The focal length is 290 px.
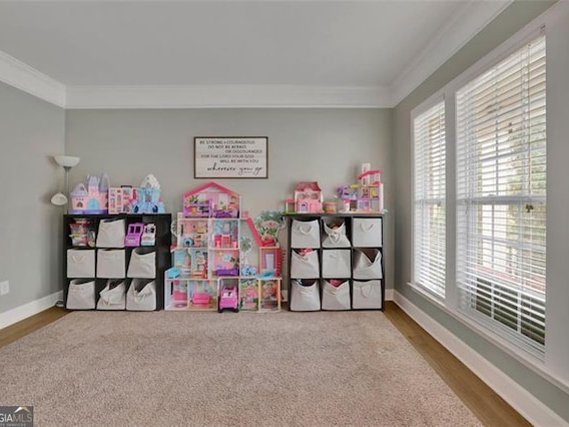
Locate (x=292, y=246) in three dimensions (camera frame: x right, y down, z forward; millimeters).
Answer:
(81, 340, 3081)

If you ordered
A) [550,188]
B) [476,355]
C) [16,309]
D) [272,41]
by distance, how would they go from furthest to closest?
1. [16,309]
2. [272,41]
3. [476,355]
4. [550,188]

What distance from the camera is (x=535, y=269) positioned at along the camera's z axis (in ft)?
5.03

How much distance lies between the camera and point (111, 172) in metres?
3.49

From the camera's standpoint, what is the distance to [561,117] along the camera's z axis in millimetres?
1341

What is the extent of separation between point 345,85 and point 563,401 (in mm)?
3088

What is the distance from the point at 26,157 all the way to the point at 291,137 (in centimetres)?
268

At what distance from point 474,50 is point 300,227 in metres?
2.00

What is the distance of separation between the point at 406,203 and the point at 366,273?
0.86 metres

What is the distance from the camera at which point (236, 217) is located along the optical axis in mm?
3287

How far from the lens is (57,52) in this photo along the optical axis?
2.67 metres

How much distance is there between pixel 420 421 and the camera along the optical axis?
1500 mm

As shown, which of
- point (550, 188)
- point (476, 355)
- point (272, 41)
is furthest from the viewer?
point (272, 41)

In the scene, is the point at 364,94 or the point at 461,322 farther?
the point at 364,94

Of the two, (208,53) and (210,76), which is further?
(210,76)

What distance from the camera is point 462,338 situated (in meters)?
2.08

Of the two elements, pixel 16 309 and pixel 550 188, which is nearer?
pixel 550 188

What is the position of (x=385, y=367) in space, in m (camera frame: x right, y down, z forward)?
(0.69, 1.05, 1.99)

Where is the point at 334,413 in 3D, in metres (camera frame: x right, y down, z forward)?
(0.27, 1.07, 1.57)

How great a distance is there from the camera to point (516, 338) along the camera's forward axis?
5.41 feet

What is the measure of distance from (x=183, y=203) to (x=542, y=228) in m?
3.14

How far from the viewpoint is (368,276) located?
304 cm

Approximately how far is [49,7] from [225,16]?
1.19m
